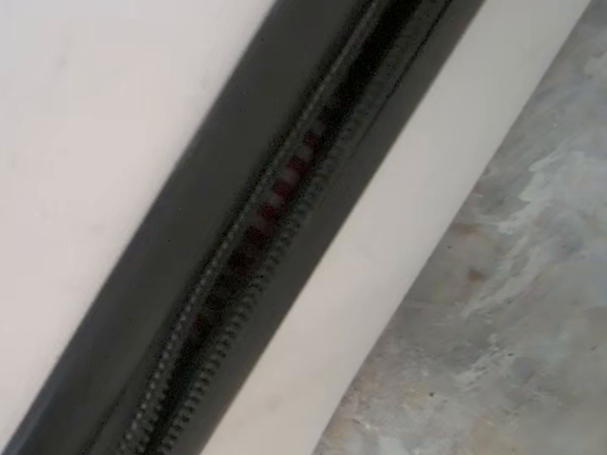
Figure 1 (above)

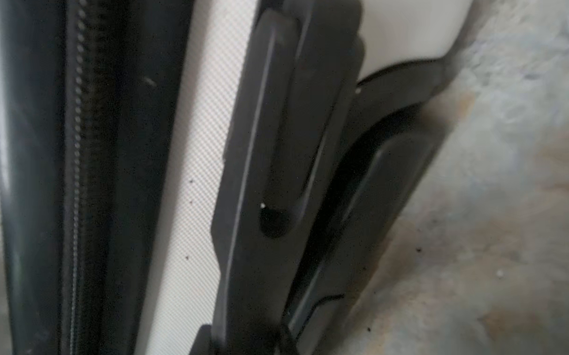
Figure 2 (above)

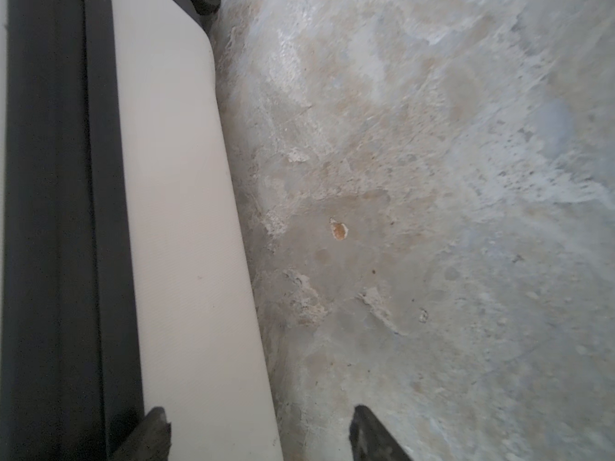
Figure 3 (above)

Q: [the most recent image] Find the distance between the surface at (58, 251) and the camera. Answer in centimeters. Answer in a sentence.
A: The surface at (58, 251) sits about 7.5 centimetres away.
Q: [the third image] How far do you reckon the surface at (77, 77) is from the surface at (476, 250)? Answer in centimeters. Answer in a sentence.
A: The distance is about 16.0 centimetres.
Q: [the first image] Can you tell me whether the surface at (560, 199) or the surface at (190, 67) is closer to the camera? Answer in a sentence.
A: The surface at (190, 67) is closer to the camera.
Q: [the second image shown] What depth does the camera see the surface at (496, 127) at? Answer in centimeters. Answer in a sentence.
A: The camera is 9.8 centimetres from the surface at (496, 127).
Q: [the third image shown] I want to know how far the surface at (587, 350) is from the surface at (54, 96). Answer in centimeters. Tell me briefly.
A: Roughly 18.7 centimetres.
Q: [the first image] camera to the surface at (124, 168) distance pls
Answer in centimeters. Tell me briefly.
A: 7.2 centimetres or so.
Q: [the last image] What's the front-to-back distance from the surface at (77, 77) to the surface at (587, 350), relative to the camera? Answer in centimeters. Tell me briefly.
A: Looks like 2.4 centimetres.
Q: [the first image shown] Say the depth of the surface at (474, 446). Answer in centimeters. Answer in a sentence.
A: It's roughly 20.8 centimetres from the lens.
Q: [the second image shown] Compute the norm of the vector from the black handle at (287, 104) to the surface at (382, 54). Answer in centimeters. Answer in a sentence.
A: It comes to 3.4 centimetres.
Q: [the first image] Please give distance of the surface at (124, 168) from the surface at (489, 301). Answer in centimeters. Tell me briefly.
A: Straight line: 18.1 centimetres.
